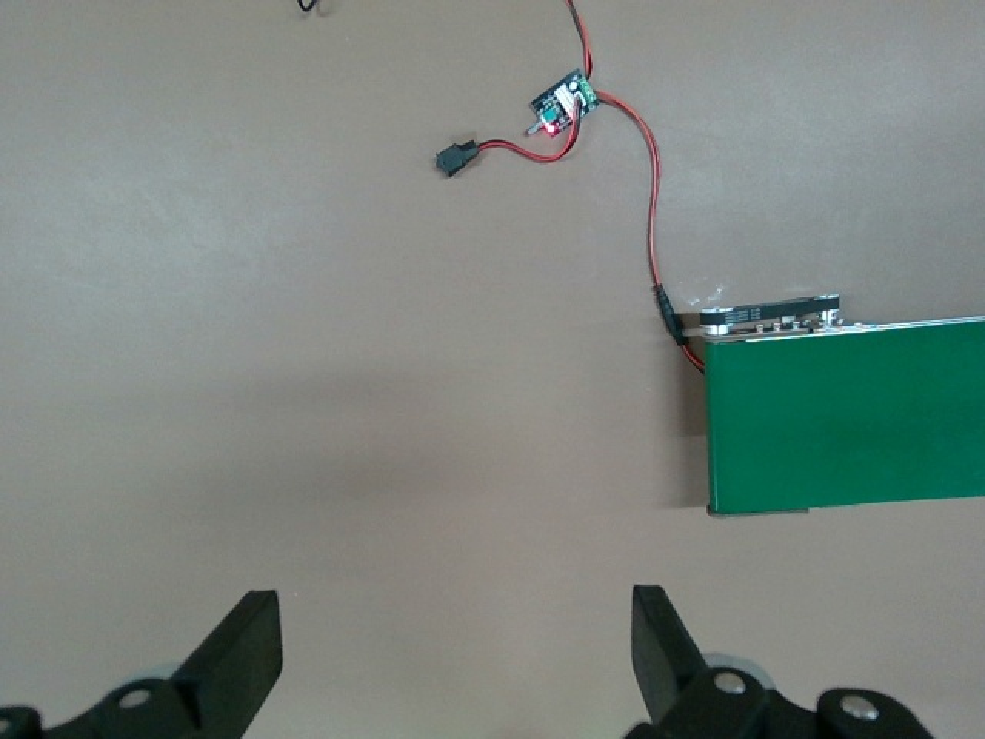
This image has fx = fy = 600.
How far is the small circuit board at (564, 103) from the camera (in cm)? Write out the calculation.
Actual size ~ 6.1 cm
Edge pixels: (529, 128), (590, 85)
Size in pixels = sqrt((590 - 529)**2 + (128 - 85)**2) = 75 px
Depth = focal length * actual size / size in pixels = 600 * 6.1 / 75 = 48.8 cm
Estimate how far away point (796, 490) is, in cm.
49.8
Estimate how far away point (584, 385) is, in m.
0.57
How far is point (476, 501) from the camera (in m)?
0.60
